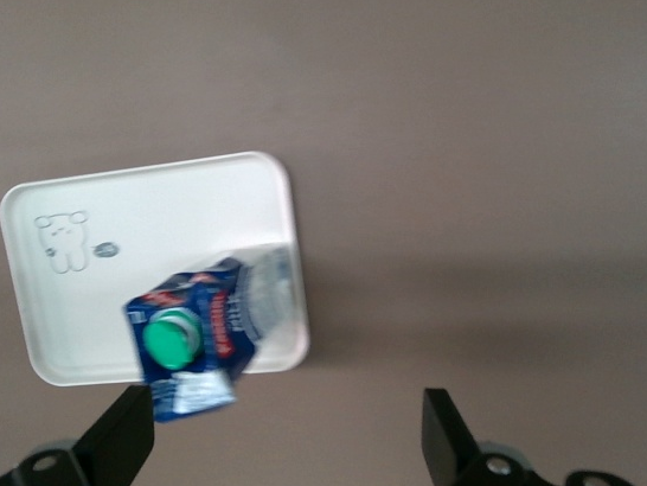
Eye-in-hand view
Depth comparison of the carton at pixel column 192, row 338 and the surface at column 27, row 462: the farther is the carton at pixel column 192, row 338.
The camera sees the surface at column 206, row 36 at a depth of 17 inches.
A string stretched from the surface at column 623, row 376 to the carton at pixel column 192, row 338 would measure 16 inches.
